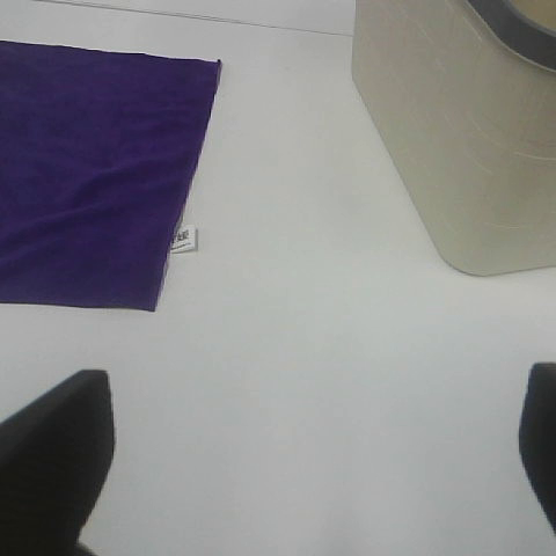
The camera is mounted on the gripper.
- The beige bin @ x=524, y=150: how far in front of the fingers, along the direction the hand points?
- Roughly 24.6 cm ahead of the tips.
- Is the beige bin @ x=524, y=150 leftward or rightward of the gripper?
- The answer is right.
